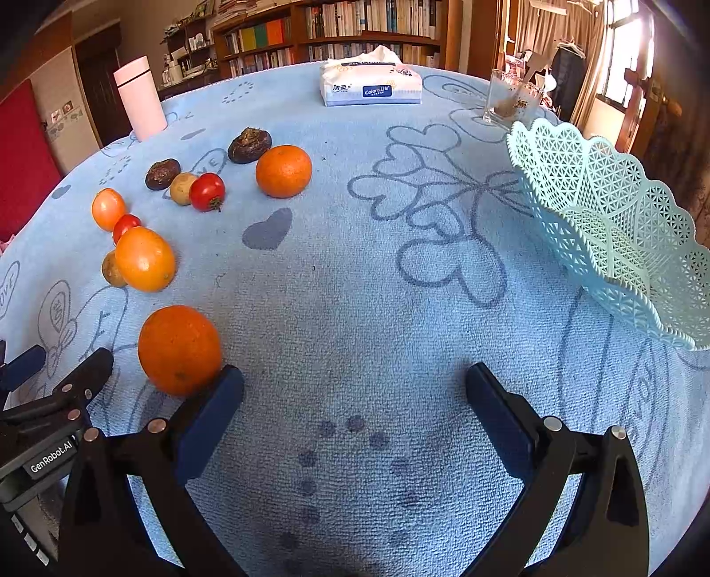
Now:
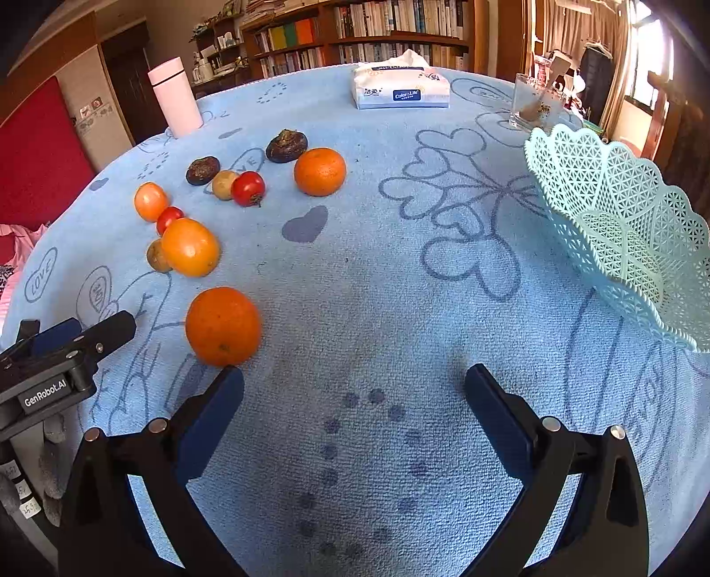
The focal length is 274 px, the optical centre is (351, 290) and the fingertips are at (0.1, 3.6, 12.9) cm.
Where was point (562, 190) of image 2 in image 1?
[543, 186]
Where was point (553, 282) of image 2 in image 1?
[540, 283]
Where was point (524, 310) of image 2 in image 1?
[513, 317]
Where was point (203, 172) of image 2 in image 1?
[163, 175]
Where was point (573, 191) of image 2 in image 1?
[554, 187]
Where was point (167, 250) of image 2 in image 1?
[121, 263]
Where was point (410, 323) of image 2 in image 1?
[388, 338]
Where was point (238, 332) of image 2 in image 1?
[194, 357]
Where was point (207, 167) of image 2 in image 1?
[167, 170]
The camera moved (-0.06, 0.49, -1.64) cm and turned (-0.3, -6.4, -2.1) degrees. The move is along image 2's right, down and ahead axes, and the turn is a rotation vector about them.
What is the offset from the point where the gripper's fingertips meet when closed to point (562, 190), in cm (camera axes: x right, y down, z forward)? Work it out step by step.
In image 1: (543, 186)
Lens distortion: too large to triangulate
Depth: about 16.2 cm
Right of the camera: about 17.2 cm
Down from the camera: about -8.2 cm
Offset = (right, down, depth) - fingertips = (17.2, -8.2, 16.2) - (0.1, 3.6, 12.9) = (17.1, -11.8, 3.3) cm
Between the fingers? no
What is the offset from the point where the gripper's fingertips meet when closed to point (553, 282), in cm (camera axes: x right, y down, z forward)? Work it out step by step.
In image 1: (540, 283)
Lens distortion: too large to triangulate
Depth: about 13.4 cm
Right of the camera: about 12.3 cm
Down from the camera: about -0.5 cm
Offset = (right, down, depth) - fingertips = (12.3, -0.5, 13.4) - (0.1, 3.6, 12.9) = (12.2, -4.1, 0.5) cm
Between the fingers? no
